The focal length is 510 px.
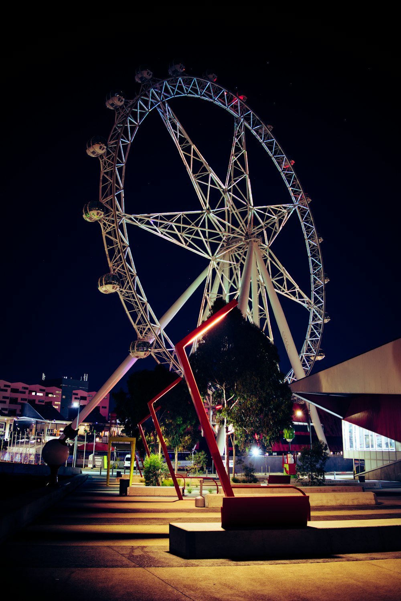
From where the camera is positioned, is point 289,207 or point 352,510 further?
point 289,207

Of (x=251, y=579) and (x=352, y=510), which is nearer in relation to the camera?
(x=251, y=579)

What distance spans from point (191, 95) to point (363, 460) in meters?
34.7

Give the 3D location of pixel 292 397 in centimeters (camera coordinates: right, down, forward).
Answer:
(703, 740, 3906)

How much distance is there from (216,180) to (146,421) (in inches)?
849

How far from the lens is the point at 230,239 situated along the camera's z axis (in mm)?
39219

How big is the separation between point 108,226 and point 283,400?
1725 cm

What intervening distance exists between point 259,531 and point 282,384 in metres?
18.9

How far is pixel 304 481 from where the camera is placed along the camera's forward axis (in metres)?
23.3

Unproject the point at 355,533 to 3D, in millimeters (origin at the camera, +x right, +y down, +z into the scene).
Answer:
(2327, 3507, 7680)

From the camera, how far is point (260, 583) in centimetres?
582

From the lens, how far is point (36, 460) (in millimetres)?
41812

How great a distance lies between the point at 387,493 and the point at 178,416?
13905 millimetres

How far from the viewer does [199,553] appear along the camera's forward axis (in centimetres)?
713

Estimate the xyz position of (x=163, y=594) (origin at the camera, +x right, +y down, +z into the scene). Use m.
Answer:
(-0.39, 3.06, 5.32)

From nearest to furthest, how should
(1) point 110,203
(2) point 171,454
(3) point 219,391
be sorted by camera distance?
(3) point 219,391
(1) point 110,203
(2) point 171,454

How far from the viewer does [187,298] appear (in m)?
42.8

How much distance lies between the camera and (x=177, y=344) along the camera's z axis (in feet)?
29.5

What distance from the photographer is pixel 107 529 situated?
10859mm

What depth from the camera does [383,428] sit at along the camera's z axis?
1273 inches

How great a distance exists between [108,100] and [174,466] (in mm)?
30644

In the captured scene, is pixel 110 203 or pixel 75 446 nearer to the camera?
pixel 110 203

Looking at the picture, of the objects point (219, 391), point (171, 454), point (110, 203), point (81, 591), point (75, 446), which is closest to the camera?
point (81, 591)
